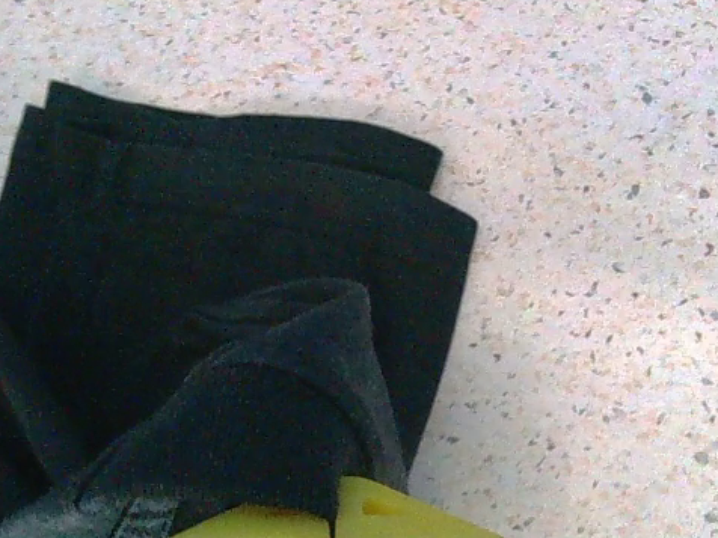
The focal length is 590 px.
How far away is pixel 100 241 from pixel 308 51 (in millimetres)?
110

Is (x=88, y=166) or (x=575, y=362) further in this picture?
(x=88, y=166)

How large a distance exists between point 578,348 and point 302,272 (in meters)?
0.10

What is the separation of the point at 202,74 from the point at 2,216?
0.10 metres

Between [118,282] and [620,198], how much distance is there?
0.597ft

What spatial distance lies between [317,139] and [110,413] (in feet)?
0.42

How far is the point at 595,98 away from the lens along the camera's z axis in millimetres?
204

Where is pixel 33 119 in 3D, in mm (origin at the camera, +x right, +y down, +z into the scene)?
(-138, -63, 244)

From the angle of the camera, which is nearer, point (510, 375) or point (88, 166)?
point (510, 375)

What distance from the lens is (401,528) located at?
72 millimetres

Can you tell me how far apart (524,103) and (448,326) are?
8.2 centimetres

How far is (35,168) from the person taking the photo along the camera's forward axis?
0.24 meters

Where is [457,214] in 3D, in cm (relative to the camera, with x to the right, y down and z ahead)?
(3.3, -1.8, 20.4)

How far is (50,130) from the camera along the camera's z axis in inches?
9.45

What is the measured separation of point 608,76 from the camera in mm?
205

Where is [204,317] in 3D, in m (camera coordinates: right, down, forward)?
(-0.056, 0.017, 0.211)

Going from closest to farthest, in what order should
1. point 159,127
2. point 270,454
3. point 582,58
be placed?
point 270,454, point 582,58, point 159,127

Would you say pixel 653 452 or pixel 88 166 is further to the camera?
pixel 88 166

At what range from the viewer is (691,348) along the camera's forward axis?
18.6 centimetres

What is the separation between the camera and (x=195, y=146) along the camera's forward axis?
0.23 metres

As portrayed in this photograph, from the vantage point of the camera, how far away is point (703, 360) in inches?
7.27

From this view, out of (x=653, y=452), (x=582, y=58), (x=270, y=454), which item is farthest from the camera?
(x=582, y=58)

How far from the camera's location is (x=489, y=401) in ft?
0.64
